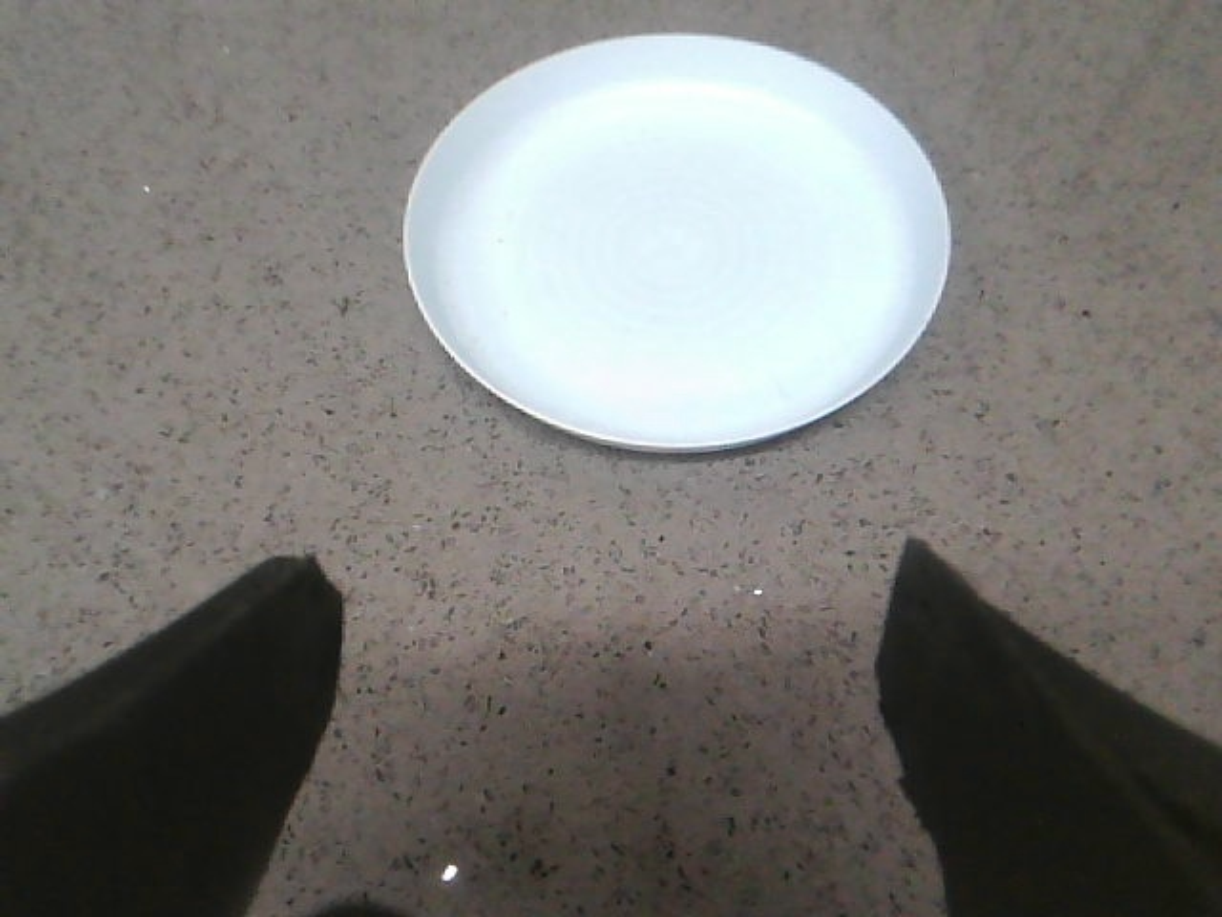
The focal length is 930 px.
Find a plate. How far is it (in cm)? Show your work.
Location: (676, 239)
Edges: (403, 242), (949, 242)
Span in the image = 949 - 403 = 546 px
Real span ~ 18.2 cm
Distance = focal length * real span / span in the image = 930 * 18.2 / 546 = 31.0 cm
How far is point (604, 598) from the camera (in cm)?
27.1
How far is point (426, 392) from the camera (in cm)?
31.0
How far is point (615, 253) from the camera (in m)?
0.338
